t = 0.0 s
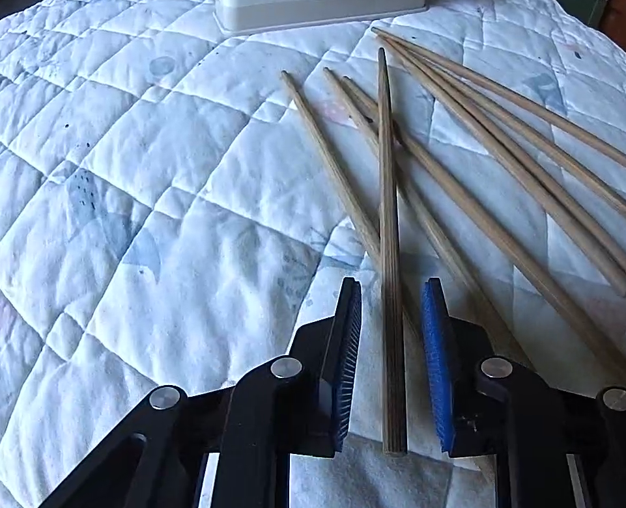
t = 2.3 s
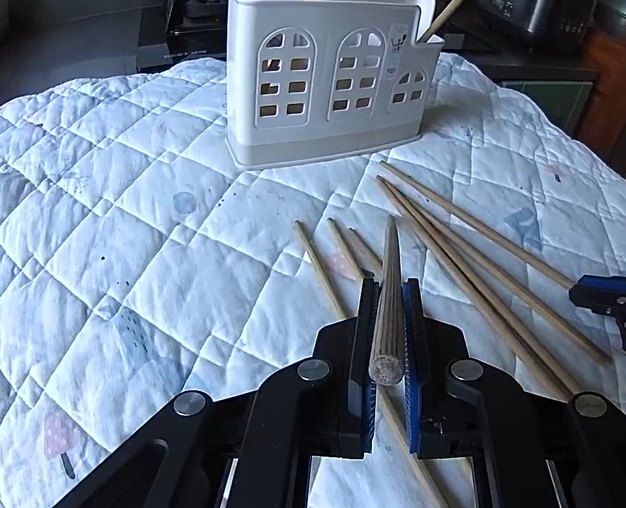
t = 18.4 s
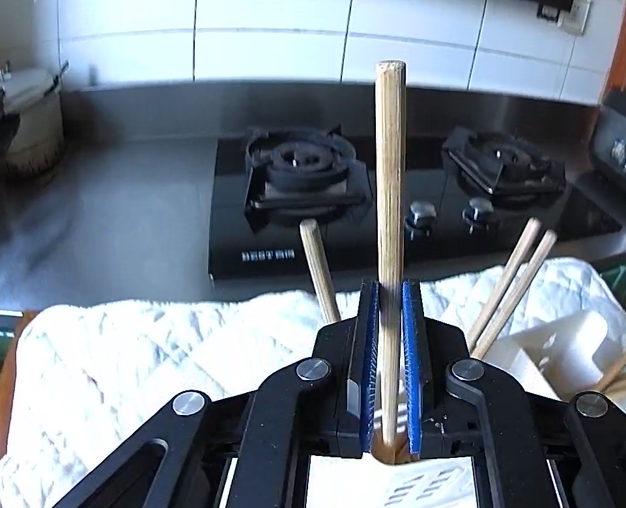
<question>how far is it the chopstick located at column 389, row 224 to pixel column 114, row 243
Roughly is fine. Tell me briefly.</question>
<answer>Looks like 21 inches.</answer>
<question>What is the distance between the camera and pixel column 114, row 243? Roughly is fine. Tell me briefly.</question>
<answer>It's about 21 inches away.</answer>
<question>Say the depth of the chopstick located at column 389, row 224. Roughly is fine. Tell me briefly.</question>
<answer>Depth: 4 inches.</answer>
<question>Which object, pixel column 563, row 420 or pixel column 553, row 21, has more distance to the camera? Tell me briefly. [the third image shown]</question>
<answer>Pixel column 553, row 21 is more distant.</answer>
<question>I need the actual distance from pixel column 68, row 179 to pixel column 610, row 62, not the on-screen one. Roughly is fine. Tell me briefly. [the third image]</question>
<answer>Just about 57 inches.</answer>
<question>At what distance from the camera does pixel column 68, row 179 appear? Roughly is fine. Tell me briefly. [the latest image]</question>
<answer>Approximately 26 inches.</answer>
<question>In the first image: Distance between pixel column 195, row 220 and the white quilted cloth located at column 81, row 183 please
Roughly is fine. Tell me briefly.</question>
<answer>Straight line: 3 inches.</answer>
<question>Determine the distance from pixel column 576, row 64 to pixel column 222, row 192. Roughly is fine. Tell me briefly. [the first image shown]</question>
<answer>Straight line: 13 inches.</answer>
